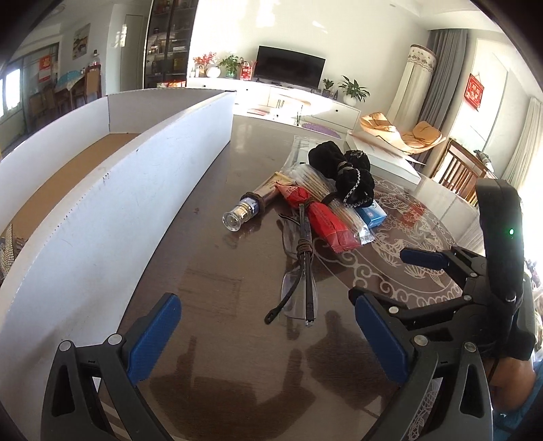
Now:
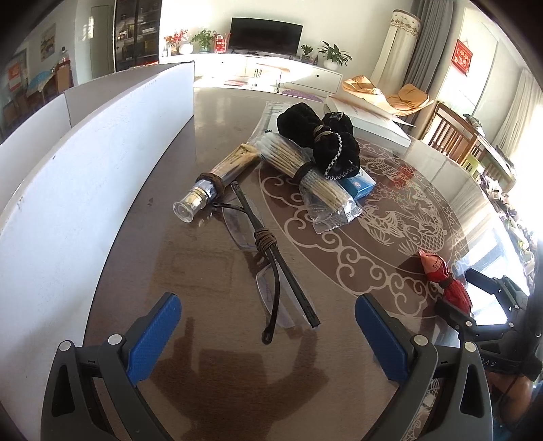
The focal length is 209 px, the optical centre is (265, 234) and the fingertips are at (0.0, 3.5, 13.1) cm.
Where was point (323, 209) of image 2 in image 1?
[343, 232]
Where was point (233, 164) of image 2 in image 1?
[271, 188]
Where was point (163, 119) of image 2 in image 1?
[210, 140]
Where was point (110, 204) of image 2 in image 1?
[164, 205]
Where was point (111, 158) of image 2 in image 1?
[172, 165]
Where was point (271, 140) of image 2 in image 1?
[304, 170]
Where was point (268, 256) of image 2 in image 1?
[301, 259]
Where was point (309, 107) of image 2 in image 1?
[335, 145]
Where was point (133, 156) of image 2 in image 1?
[186, 167]
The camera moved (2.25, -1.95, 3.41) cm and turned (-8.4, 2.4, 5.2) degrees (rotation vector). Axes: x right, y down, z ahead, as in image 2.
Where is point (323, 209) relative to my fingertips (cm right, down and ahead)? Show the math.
Match in image 1: (343, 232)
Lens distortion: small
With the camera's turn undone = (343, 232) rotated by (8.4, -2.4, -5.2) degrees = (332, 195)
Parallax in y = 195 - 209 = -14 px
Pixels from centre = 195 - 234 = -39 px
Depth = (focal length * move down - pixels from centre * move ahead) / parallax = (209 * (-1.95) - (-39) * 3.41) / (-14) = (-407.55 - (-132.99)) / (-14) = -274.56 / (-14) = 19.6 cm
Right of the camera: about 5.6 cm
Down from the camera: about -2.5 cm
Offset = (right, down, depth) - fingertips = (5.6, -2.5, 19.6) - (0.0, 3.5, 13.1) = (5.6, -6.0, 6.5) cm
Between the fingers? no
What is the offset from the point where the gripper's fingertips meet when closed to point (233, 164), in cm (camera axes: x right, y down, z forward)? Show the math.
Match in image 1: (271, 188)
Lens distortion: small
With the camera's turn undone = (271, 188) rotated by (8.4, -2.4, -5.2) degrees = (256, 155)
Parallax in x = 256 - 233 = 23 px
Pixels from centre = 256 - 265 = -9 px
Depth = (focal length * move right - pixels from centre * move ahead) / parallax = (209 * 2.25 - (-9) * 3.41) / 23 = (470.25 - (-30.69)) / 23 = 500.94 / 23 = 21.8 cm
Right of the camera: about -3.5 cm
Down from the camera: about -7.7 cm
Offset = (right, down, depth) - fingertips = (-3.5, -7.7, 21.8) - (0.0, 3.5, 13.1) = (-3.5, -11.2, 8.7) cm
Between the fingers? no
